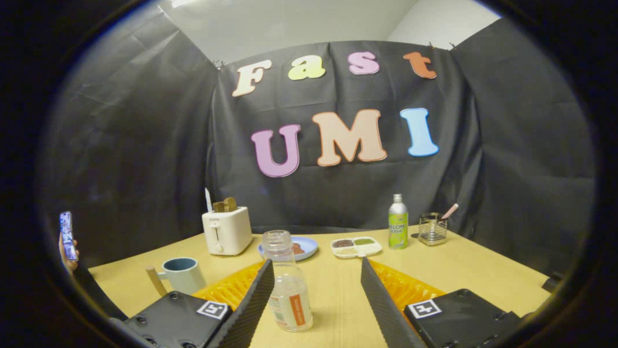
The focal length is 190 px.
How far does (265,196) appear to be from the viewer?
3.467 feet

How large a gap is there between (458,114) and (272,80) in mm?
1194

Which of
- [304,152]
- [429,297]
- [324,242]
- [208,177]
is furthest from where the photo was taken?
[208,177]

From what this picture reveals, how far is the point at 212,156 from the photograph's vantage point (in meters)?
1.207

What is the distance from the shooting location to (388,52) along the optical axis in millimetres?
970

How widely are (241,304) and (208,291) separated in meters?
0.028

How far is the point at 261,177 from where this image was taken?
107.6cm

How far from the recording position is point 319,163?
96.9 cm

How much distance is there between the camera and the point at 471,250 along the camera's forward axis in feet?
1.120

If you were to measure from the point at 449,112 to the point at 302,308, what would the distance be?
1.140 metres

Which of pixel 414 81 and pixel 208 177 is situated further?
pixel 208 177

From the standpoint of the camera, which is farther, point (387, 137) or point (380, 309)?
point (387, 137)

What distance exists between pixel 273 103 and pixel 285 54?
581 mm

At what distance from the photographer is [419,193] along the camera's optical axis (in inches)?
31.53

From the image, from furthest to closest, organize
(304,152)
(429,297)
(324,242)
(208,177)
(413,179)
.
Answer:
1. (208,177)
2. (304,152)
3. (413,179)
4. (324,242)
5. (429,297)

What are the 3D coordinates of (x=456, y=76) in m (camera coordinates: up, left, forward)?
(0.720, -0.867, 0.727)

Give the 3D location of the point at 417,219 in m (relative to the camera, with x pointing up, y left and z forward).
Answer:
(-0.243, -0.517, 0.778)

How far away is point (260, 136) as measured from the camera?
3.611 ft

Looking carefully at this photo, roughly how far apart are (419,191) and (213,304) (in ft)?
3.088

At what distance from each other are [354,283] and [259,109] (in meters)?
1.175

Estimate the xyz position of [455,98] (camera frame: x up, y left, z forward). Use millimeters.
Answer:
(513, -803, 741)

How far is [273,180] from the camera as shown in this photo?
105.2cm
